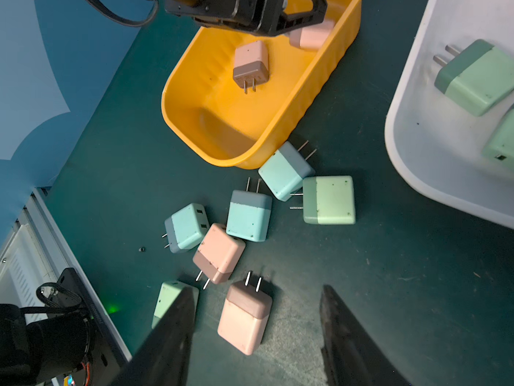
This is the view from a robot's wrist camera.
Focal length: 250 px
Looking at this photo, what's the depth of the green plug located at (481, 75)? 200 mm
The green plug located at (481, 75) — how much sideways and how much up or down to line up? right 182 mm, then up 60 mm
